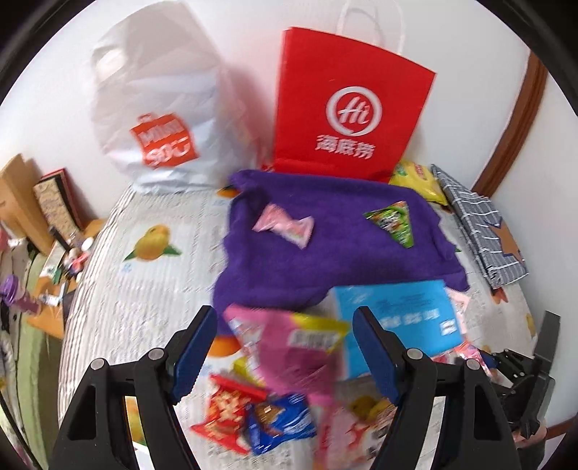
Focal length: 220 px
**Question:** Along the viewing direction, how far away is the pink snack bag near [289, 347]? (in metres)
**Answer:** About 0.157 m from the camera.

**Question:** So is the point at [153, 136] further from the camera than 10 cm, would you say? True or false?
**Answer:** True

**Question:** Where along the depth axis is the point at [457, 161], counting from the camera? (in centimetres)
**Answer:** 46.3 cm, roughly.

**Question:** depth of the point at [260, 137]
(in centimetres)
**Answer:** I'd say 40.7 cm.

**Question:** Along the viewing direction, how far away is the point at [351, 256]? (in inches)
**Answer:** It's about 11.7 in away.

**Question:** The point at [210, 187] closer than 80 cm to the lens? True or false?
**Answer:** True

